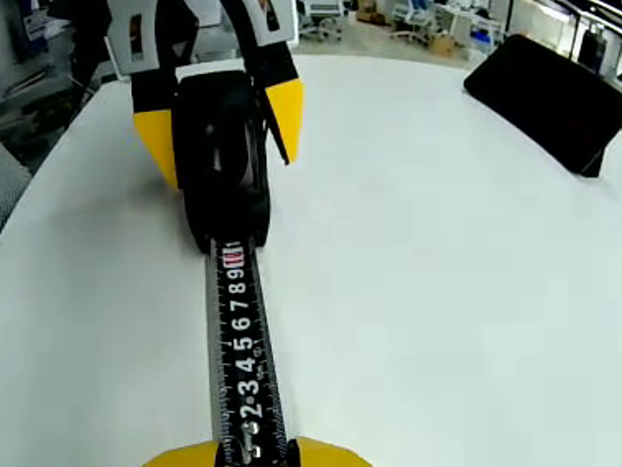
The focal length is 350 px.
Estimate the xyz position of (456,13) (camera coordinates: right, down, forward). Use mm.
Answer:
(1692, -2433, 3057)

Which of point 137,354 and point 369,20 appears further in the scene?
point 369,20

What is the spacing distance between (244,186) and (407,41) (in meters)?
4.15

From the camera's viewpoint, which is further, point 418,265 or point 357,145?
point 357,145

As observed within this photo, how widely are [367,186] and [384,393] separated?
0.15 metres

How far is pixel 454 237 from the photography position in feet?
0.70

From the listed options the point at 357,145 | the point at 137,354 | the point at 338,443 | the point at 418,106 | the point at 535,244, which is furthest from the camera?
the point at 418,106

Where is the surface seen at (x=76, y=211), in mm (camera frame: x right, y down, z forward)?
(-175, -21, 220)

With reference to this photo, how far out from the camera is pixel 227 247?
18.2 cm

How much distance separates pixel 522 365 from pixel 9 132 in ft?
6.40

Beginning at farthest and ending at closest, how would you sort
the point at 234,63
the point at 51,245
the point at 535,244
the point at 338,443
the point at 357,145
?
the point at 234,63 > the point at 357,145 > the point at 535,244 > the point at 51,245 > the point at 338,443

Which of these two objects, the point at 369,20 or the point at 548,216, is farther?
the point at 369,20

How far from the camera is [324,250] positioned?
0.650 feet

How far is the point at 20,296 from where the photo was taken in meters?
0.16

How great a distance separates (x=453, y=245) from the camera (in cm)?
20.8

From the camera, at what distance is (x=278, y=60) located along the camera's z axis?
0.561ft

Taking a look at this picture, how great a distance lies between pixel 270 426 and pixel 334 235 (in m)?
0.12

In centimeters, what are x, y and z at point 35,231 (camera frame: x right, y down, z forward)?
(-20.5, -0.7, 20.3)

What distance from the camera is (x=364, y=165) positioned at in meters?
0.26

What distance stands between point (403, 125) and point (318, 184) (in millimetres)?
136

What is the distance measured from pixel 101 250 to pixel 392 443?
19.7cm

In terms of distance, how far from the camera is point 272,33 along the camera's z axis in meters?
0.16

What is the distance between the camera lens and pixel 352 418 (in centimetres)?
13.0
